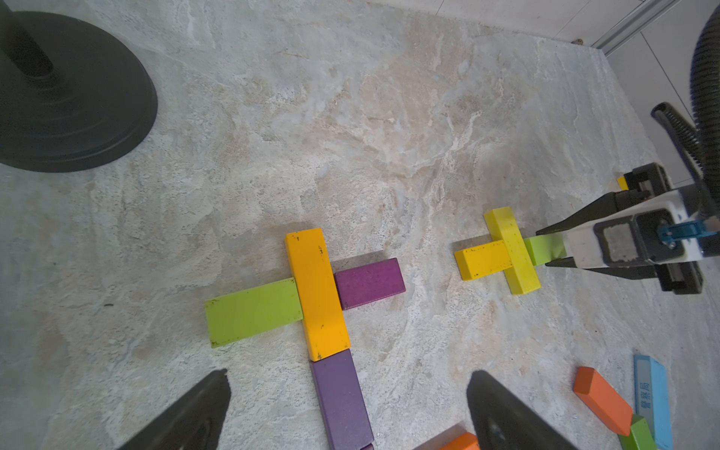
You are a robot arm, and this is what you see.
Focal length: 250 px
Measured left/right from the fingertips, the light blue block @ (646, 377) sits 34.0 cm to the right.
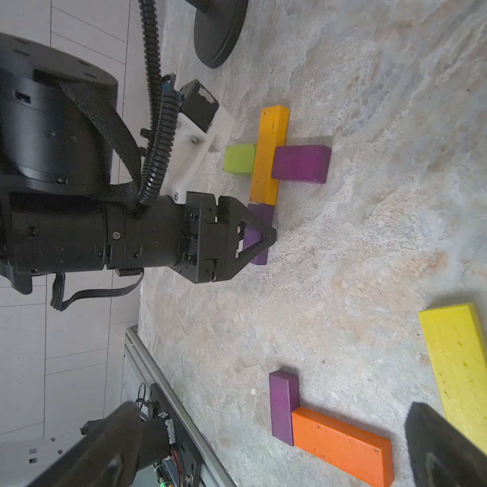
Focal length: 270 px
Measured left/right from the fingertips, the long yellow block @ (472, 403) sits 11.5 cm to the right.
